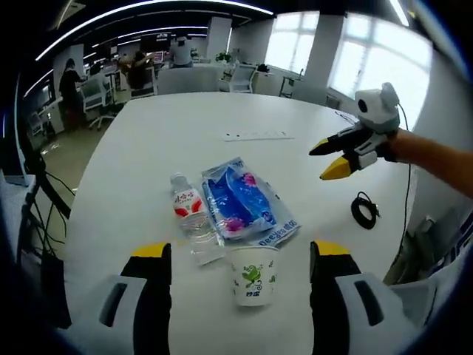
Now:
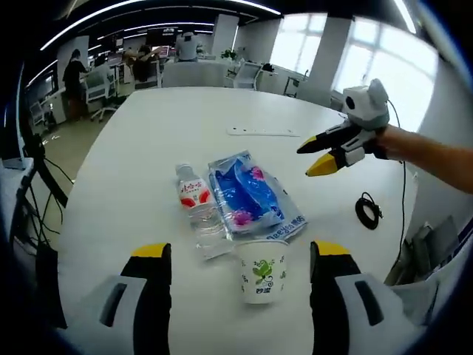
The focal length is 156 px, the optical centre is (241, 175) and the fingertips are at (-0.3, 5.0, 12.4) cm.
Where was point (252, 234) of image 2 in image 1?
[244, 239]
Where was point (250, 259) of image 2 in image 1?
[240, 265]
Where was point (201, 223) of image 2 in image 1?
[194, 232]
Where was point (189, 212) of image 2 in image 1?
[183, 221]
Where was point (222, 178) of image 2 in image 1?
[214, 186]
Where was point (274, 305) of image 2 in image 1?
[265, 307]
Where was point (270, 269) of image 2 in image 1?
[259, 274]
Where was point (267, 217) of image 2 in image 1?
[257, 223]
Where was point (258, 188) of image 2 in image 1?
[250, 194]
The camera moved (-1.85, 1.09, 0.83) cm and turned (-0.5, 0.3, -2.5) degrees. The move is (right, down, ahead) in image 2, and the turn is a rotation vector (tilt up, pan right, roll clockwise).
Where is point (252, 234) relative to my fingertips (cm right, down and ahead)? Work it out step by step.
In image 1: (244, 239)
Lens distortion: small
With the camera's turn undone = (244, 239) rotated by (0.5, -0.3, 2.5) degrees = (240, 237)
Disparity in x = 240 − 252 = -12 px
Pixels from centre = 240 − 241 = -1 px
Depth = (focal length × move right − pixels from centre × move ahead) ÷ disparity = (156 × (-1.85) − (-1) × 0.83) ÷ (-12) = (-288.6 − (-0.83)) ÷ (-12) = -287.77 ÷ (-12) = 24.0 cm
Right of the camera ≈ 1.8 cm
Down from the camera ≈ 9.4 cm
From the fingertips = (right, down, depth) − fingertips = (1.8, 9.4, 24.0) − (-0.3, 5.0, 12.4) = (2.1, 4.4, 11.6) cm
If I closed now, would that point be between the fingertips? no
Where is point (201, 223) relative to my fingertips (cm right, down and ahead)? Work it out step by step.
In image 1: (194, 232)
Lens distortion: too large to triangulate
Estimated depth ≈ 19.9 cm
Right of the camera ≈ -5.4 cm
Down from the camera ≈ 6.5 cm
From the fingertips = (right, down, depth) − fingertips = (-5.4, 6.5, 19.9) − (-0.3, 5.0, 12.4) = (-5.1, 1.5, 7.5) cm
If I closed now, would that point be between the fingertips? no
